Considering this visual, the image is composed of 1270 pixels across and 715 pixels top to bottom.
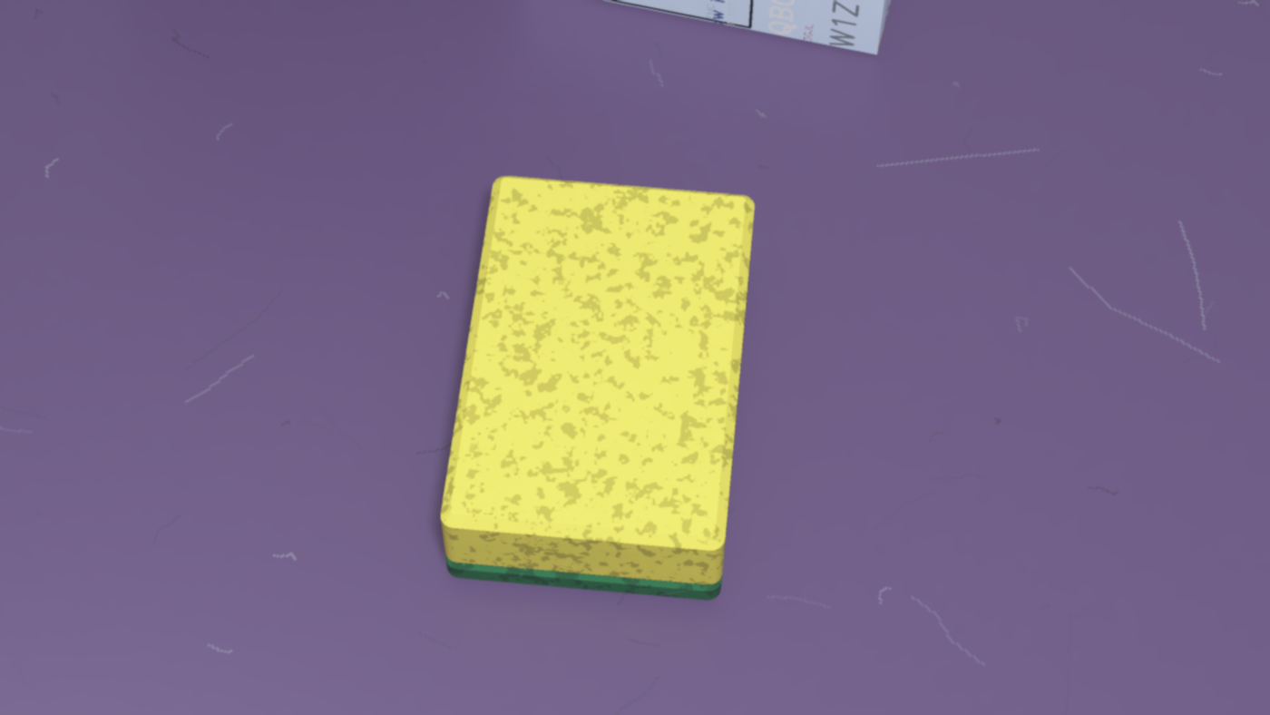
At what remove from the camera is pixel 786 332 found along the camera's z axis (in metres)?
0.559

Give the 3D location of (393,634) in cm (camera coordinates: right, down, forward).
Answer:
(-5.0, 5.7, 51.9)

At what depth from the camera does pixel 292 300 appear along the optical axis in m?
0.563

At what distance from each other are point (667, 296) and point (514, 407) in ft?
0.138

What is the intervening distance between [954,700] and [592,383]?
98 millimetres

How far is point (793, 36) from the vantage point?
0.603m

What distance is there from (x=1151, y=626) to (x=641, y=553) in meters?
0.107

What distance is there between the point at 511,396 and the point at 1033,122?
152mm

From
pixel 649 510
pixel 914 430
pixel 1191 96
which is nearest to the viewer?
pixel 649 510

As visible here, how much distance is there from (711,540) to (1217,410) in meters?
0.123

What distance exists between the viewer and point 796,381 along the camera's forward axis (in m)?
0.552

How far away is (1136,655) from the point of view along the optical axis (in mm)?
517

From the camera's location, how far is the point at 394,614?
52.1 centimetres

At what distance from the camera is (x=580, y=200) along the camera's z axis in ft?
1.796

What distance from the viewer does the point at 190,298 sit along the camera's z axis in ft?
1.847

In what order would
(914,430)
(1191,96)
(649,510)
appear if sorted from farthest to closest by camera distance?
1. (1191,96)
2. (914,430)
3. (649,510)

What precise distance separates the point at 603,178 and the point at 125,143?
111 millimetres

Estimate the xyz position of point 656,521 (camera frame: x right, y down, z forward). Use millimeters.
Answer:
(4, 33, 505)

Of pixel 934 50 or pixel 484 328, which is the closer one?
pixel 484 328

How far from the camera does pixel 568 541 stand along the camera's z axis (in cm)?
50.6

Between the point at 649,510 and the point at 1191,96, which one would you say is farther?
the point at 1191,96

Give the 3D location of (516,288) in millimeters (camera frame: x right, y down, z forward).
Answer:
(-25, -15, 535)
